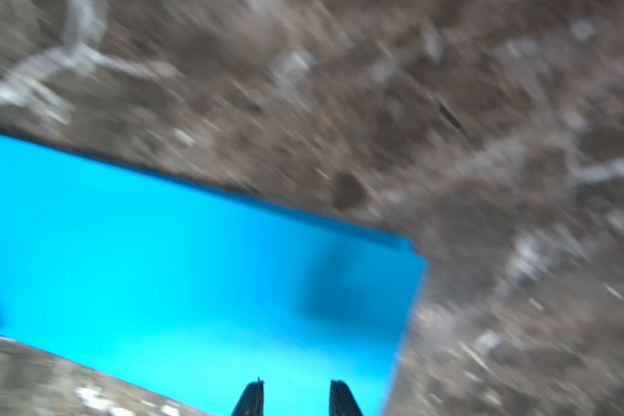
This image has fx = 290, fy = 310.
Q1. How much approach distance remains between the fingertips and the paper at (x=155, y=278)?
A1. 5.7 cm

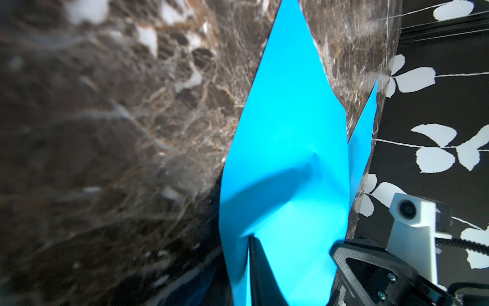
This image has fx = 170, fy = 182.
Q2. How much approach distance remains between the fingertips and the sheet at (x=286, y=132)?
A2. 3.7 cm

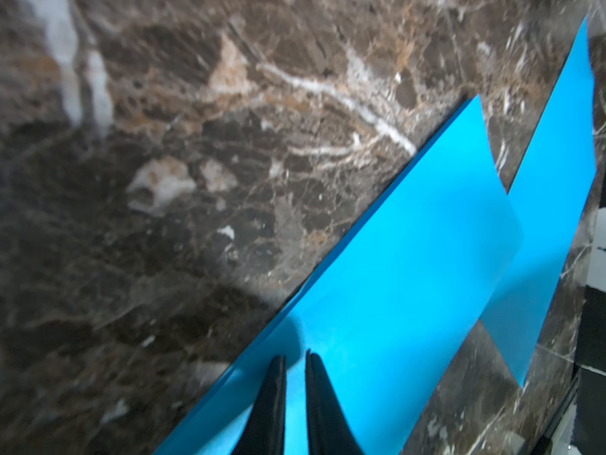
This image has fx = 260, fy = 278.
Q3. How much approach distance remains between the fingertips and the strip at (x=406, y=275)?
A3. 4.2 cm

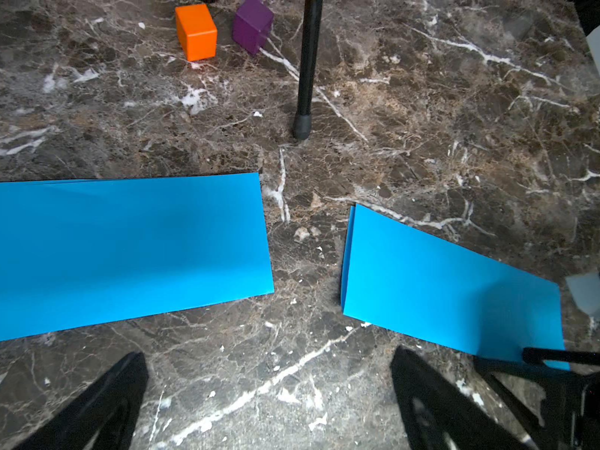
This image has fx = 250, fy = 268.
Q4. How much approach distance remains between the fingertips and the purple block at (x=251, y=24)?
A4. 23.5 cm

